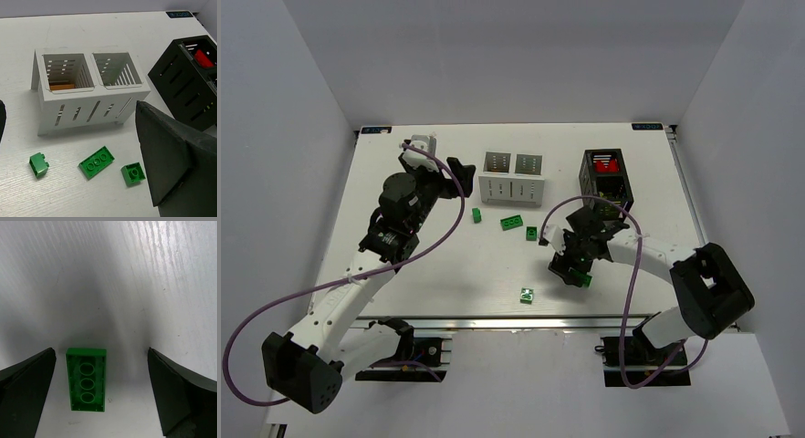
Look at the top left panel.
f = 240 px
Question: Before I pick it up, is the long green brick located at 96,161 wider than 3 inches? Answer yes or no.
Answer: No.

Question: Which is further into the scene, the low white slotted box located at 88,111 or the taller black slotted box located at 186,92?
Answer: The taller black slotted box is further away.

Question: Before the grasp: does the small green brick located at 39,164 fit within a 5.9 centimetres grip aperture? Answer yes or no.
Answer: Yes.

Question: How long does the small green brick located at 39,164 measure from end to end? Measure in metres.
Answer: Roughly 0.039 metres at its longest.

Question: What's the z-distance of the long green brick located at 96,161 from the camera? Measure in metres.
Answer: The long green brick located at 96,161 sits about 0.441 metres away.

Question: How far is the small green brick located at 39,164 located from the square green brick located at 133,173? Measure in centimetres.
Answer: It comes to 17.9 centimetres.

